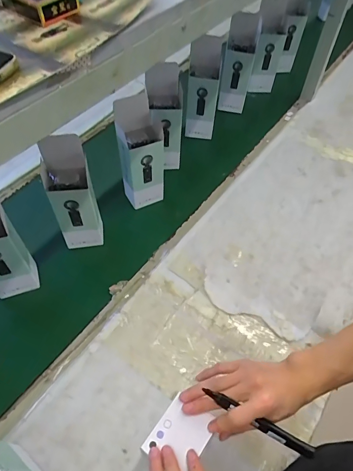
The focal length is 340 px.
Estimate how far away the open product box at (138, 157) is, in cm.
77.4
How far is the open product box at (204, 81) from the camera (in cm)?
93.6
